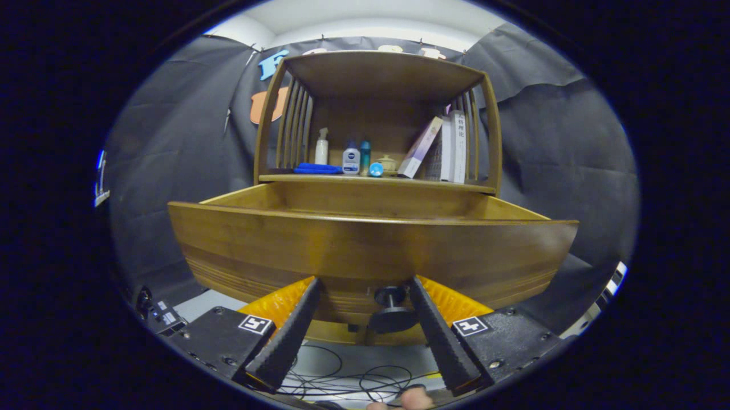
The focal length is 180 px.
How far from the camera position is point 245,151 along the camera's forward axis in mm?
900

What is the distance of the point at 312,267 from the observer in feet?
0.462

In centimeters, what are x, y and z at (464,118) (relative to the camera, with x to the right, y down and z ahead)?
(29.9, -32.3, 45.7)

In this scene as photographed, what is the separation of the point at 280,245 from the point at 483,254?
0.587 ft

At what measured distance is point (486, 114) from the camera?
0.856 m

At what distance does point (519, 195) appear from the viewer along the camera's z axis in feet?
2.506

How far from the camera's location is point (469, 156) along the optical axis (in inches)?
18.69

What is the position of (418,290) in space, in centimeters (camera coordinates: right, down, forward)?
(3.6, 7.0, 12.0)

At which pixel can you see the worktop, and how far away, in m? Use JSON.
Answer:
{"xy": [376, 180], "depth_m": 0.347}

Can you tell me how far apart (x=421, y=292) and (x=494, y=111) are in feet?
1.553

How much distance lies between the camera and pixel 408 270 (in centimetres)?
14.2

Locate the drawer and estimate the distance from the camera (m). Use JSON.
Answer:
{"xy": [370, 250], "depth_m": 0.136}

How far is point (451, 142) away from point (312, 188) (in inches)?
17.32

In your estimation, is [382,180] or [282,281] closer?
[282,281]

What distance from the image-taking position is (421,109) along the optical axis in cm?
62.5

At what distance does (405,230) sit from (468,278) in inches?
3.66

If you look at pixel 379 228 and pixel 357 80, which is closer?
pixel 379 228

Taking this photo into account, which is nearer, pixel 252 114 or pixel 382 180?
pixel 382 180

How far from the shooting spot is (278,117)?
0.816 meters
